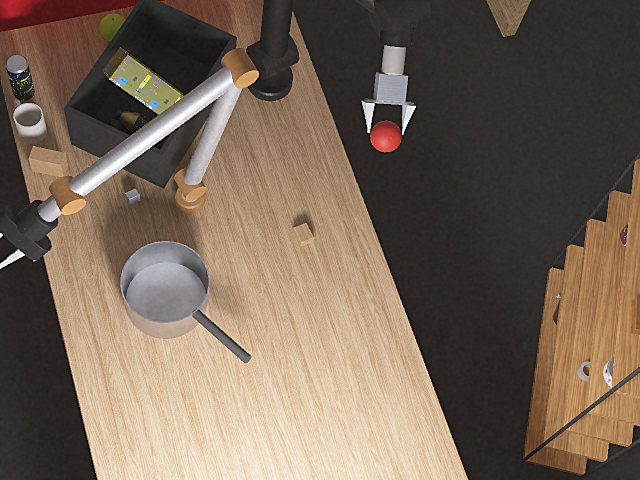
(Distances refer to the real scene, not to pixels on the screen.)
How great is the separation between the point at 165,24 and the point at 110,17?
0.496ft

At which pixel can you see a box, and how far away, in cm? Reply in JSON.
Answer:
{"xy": [141, 82], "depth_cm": 245.0}

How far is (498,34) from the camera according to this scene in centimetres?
369.8

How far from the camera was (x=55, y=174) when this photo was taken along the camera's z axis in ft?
8.487

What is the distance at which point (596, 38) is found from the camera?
373.9 cm

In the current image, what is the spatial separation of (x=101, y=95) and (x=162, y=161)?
0.980 ft

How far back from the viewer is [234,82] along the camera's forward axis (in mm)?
2164

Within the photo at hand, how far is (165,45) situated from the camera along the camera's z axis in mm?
2779

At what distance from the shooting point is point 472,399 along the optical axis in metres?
3.136

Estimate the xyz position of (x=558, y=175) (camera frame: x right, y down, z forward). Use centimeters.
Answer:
(78.5, -21.2, 348.8)

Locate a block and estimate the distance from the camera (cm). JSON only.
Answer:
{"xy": [303, 234], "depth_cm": 257.7}

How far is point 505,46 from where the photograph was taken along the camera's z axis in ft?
12.074

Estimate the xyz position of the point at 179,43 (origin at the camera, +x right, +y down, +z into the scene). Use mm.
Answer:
(-363, -508, 2740)

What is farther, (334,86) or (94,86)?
(334,86)

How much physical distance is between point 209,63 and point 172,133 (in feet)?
1.137

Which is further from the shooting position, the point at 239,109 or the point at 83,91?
the point at 239,109

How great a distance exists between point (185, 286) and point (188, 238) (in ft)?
0.416

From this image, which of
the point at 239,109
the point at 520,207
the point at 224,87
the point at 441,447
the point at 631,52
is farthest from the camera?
the point at 631,52

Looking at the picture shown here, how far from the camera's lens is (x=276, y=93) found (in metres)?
2.724
